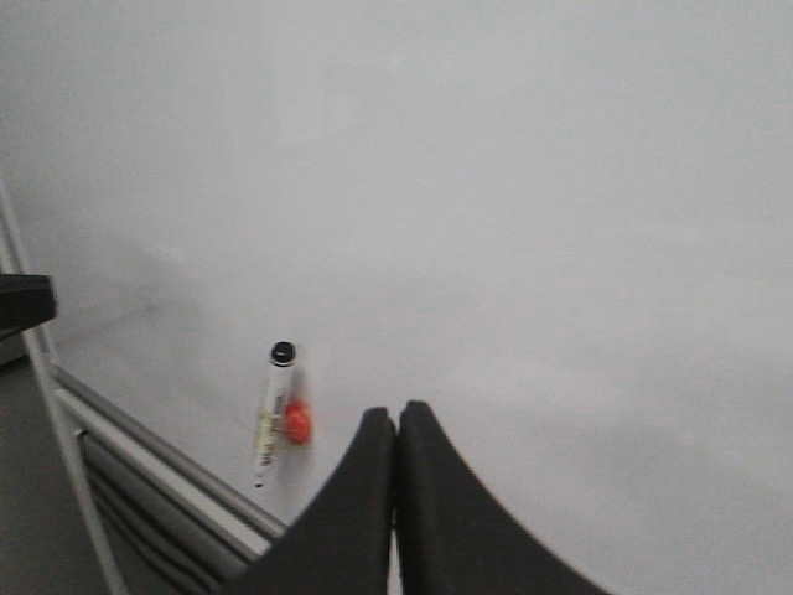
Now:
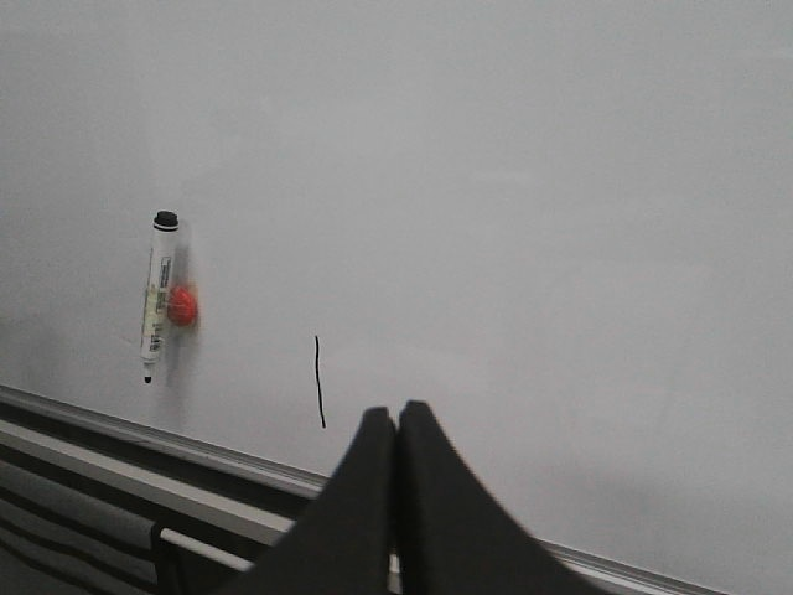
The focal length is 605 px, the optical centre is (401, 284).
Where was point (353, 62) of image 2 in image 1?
[514, 249]
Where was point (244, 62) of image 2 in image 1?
[376, 210]
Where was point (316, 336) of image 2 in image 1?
hidden
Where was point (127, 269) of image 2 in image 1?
[241, 367]
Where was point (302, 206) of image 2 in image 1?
[435, 378]
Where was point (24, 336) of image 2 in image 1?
[145, 386]
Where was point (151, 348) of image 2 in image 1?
[262, 464]
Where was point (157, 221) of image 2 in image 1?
[274, 356]
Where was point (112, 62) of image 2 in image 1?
[228, 167]
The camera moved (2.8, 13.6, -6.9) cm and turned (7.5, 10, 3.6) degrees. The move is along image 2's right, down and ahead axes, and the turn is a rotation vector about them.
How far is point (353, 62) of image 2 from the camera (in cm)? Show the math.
Match in image 1: (514, 249)
Lens distortion: small
Without the rotation = (514, 249) rotated by (-7.5, -10, -3.6) degrees = (407, 325)
Disparity in y = 325 - 62 = 263 px
Pixels from centre = 325 - 284 = 41 px
Depth = (focal length * move down - pixels from centre * move ahead) / disparity = (605 * 13.6 - 41 * (-6.9)) / 263 = (8228 - (-282.9)) / 263 = 8510.9 / 263 = 32.4 cm
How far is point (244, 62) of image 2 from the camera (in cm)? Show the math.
Match in image 1: (376, 210)
Lens distortion: small
Without the rotation = (376, 210) rotated by (-7.5, -10, -3.6) degrees = (267, 294)
Disparity in y = 294 - 62 = 232 px
Pixels from centre = 294 - 284 = 10 px
Depth = (focal length * move down - pixels from centre * move ahead) / disparity = (605 * 13.6 - 10 * (-6.9)) / 232 = (8228 - (-69)) / 232 = 8297 / 232 = 35.8 cm
